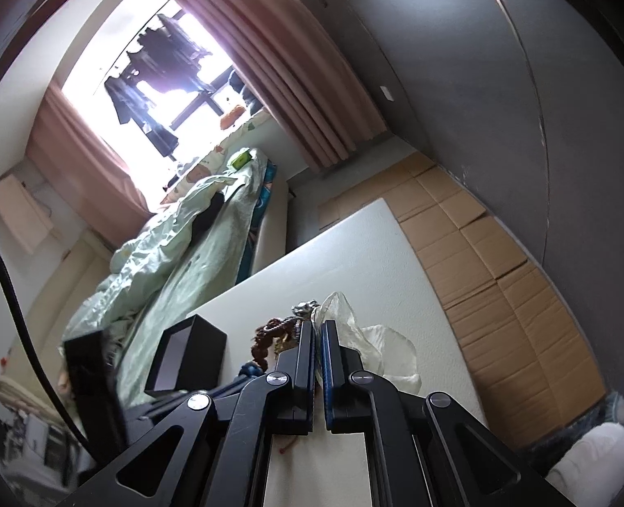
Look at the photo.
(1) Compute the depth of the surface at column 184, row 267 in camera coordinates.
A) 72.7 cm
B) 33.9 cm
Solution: A) 72.7 cm
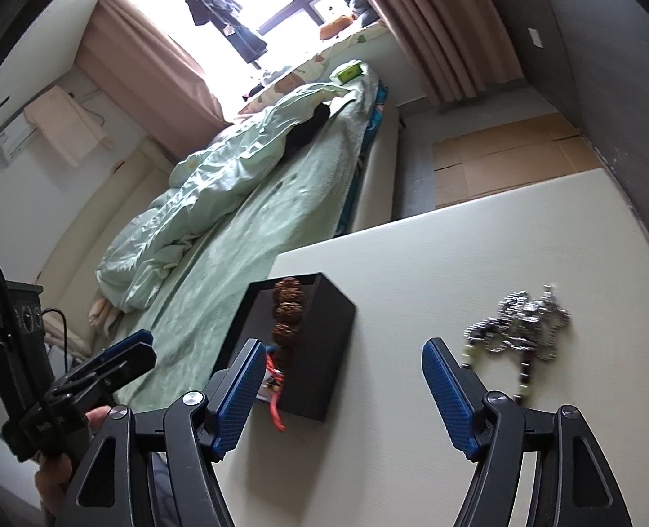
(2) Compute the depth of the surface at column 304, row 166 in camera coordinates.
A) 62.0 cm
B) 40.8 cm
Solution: A) 62.0 cm
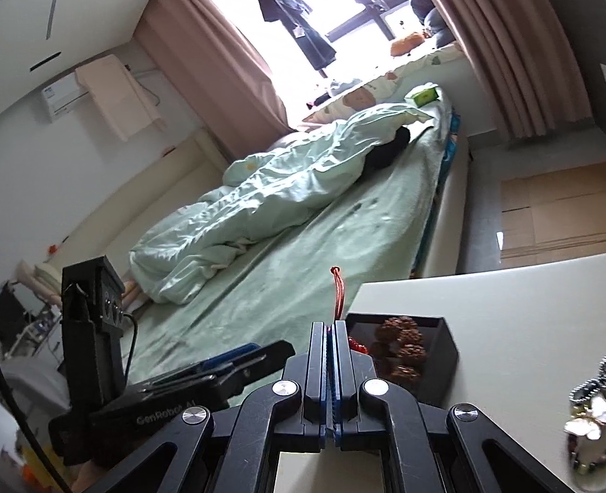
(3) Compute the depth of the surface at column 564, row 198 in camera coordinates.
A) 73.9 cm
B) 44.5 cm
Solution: A) 73.9 cm
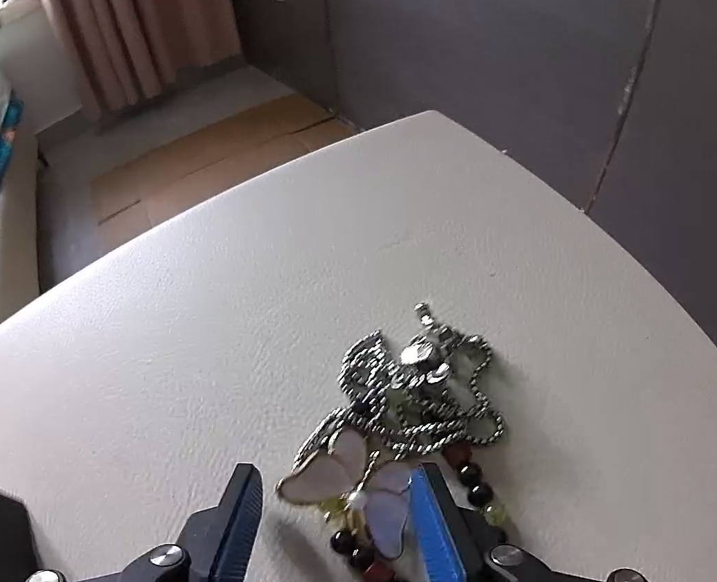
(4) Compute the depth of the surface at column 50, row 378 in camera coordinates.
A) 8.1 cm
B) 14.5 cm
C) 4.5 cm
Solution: B) 14.5 cm
